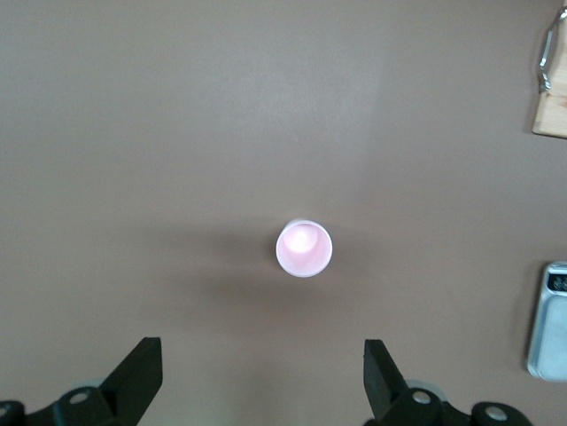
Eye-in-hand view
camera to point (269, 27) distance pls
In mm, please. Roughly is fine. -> ~491 mm.
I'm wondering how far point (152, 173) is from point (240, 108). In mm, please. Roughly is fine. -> ~165 mm.
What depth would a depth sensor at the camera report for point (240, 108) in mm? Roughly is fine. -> ~509 mm.
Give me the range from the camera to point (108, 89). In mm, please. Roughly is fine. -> ~497 mm.
